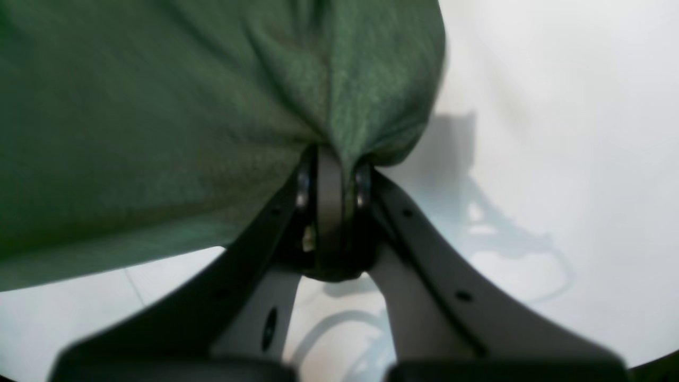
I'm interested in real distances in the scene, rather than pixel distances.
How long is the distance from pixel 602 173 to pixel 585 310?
0.103 m

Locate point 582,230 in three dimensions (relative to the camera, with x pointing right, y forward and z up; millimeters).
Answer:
(155, 185, -25)

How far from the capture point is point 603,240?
0.186m

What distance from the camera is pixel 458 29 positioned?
15.0 centimetres

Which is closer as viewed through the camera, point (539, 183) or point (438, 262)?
point (438, 262)

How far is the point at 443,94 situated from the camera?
0.162 m

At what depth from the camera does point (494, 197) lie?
182 mm

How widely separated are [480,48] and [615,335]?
0.756 feet

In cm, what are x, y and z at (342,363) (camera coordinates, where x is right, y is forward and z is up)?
(0.2, 24.2, -14.4)

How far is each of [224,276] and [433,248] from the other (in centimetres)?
4.9

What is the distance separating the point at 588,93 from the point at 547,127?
0.97 inches

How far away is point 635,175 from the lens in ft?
0.558

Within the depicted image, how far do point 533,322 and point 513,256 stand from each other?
162 millimetres

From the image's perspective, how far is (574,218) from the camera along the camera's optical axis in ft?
0.600

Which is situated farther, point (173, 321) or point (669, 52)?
point (669, 52)

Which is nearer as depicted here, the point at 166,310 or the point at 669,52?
the point at 166,310

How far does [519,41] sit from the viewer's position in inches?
5.88

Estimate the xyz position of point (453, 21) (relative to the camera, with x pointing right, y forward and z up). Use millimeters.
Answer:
(58, 149, 87)

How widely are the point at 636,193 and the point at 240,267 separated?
0.230 metres

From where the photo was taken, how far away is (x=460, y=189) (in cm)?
18.1

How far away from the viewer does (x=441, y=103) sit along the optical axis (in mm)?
164
